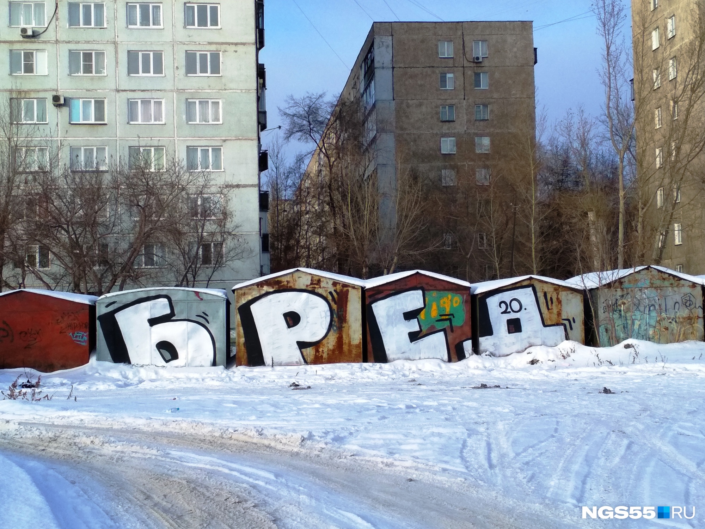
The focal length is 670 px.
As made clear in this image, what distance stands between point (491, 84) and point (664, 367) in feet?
110

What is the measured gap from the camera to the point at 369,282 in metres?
17.5

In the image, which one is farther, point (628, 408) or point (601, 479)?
point (628, 408)

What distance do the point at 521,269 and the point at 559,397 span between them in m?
31.0

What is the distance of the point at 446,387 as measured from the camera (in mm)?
12594

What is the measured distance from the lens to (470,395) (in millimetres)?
11188

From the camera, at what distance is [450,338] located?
17281mm

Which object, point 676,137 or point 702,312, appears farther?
point 676,137

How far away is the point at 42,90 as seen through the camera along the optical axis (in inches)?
1419

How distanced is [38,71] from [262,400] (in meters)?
32.1

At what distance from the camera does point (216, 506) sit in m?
5.36

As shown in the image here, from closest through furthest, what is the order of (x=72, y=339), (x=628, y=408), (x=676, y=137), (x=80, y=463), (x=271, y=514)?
(x=271, y=514), (x=80, y=463), (x=628, y=408), (x=72, y=339), (x=676, y=137)

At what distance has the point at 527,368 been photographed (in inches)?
618

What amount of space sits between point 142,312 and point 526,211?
26862mm

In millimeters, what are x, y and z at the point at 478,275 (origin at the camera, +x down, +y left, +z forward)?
(678, -7969, 42094)

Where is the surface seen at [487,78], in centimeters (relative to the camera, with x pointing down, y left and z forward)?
(-1239, -901, 4447)

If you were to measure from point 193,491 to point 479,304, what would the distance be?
12652mm

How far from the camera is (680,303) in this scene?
1770 cm

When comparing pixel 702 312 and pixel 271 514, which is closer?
pixel 271 514

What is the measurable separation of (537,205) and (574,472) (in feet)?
111

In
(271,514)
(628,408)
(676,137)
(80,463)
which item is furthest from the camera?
(676,137)

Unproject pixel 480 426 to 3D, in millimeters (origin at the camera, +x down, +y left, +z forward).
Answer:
(2018, -1604, 8336)

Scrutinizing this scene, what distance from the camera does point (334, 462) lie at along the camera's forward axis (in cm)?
674
